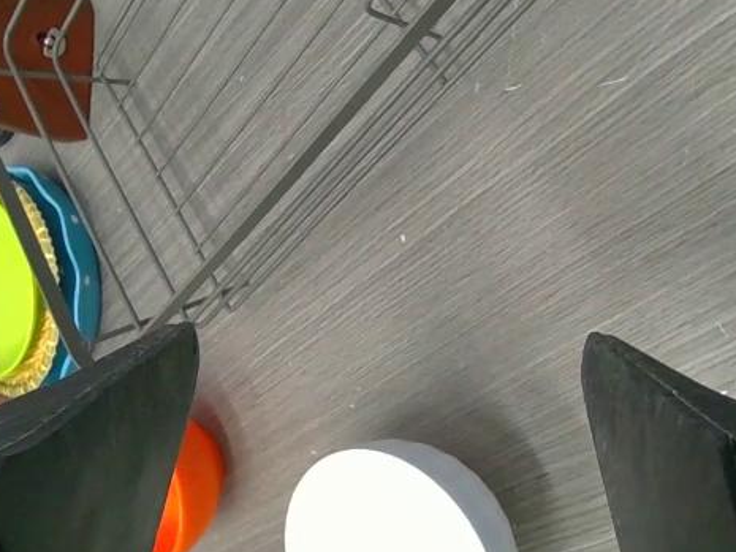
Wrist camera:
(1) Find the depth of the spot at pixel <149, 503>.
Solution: 0.128 meters.
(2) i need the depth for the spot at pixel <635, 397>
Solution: 0.116 meters.
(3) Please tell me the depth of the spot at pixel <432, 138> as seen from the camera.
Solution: 0.346 meters.
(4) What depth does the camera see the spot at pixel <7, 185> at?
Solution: 0.390 meters.
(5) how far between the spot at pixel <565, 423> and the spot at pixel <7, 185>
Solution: 0.327 meters.
